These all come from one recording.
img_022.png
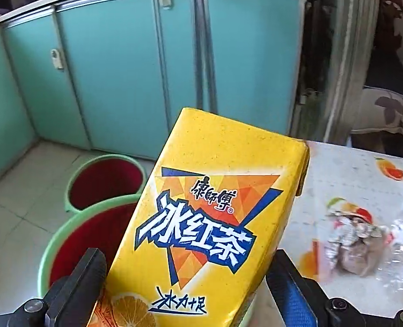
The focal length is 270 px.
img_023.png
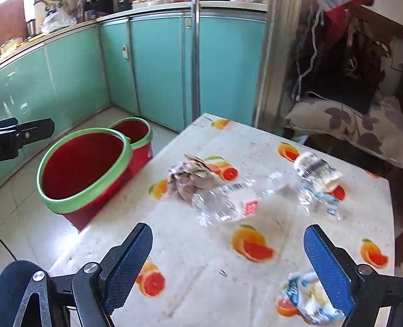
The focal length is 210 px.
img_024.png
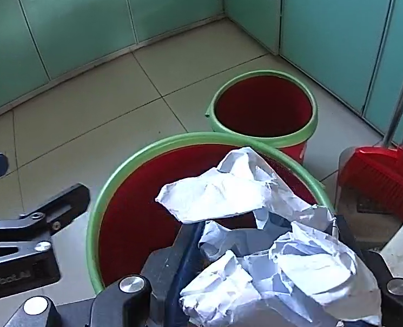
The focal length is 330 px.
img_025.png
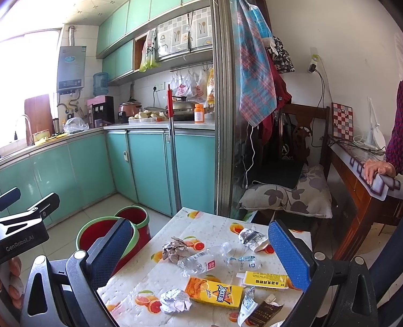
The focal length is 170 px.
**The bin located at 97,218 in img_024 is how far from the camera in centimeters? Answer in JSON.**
{"estimate_cm": 32.2}

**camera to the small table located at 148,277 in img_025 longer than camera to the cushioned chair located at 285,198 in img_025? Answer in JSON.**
{"estimate": false}

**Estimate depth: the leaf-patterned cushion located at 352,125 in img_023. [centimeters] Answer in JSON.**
{"estimate_cm": 54.7}

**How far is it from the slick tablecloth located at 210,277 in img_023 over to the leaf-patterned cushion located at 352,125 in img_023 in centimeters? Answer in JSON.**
{"estimate_cm": 63.8}

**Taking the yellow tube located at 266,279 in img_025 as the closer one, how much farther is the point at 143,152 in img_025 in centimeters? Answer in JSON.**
{"estimate_cm": 89.6}

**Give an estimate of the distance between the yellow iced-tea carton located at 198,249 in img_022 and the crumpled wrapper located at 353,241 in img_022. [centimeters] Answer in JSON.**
{"estimate_cm": 24.3}

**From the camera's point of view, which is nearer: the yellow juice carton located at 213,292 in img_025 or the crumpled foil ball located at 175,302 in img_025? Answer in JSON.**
{"estimate": "crumpled foil ball"}

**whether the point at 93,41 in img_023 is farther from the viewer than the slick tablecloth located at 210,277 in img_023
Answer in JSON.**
{"estimate": true}

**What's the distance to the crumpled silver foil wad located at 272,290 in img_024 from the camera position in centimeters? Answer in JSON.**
{"estimate_cm": 7.6}

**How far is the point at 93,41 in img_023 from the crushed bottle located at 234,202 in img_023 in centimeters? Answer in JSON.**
{"estimate_cm": 152.7}

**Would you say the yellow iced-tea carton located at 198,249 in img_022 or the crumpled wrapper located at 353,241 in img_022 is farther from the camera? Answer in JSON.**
{"estimate": "crumpled wrapper"}

